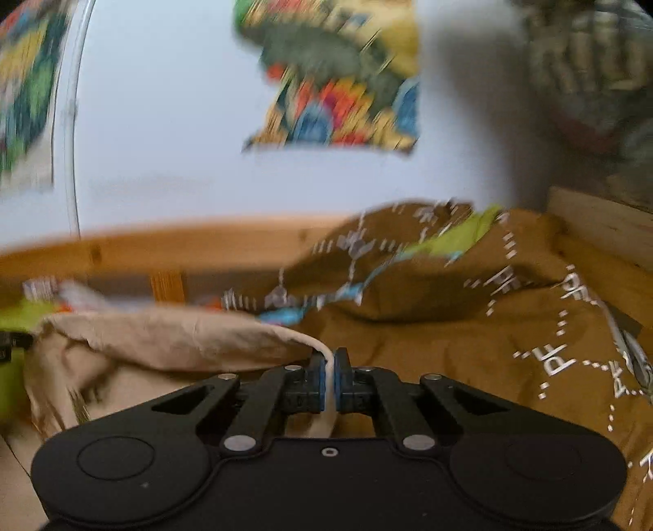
So how far away from us is the point at (189,164) in this picture, in metres? Return JSON.
Answer:
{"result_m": 0.348}
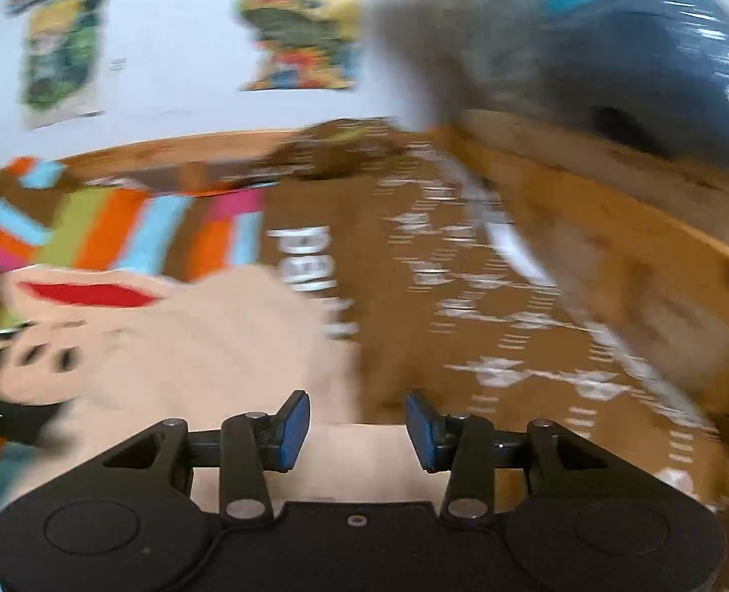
So how far away from us is the point at (57,222) in this picture, in metres? Return JSON.
Answer:
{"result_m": 0.510}
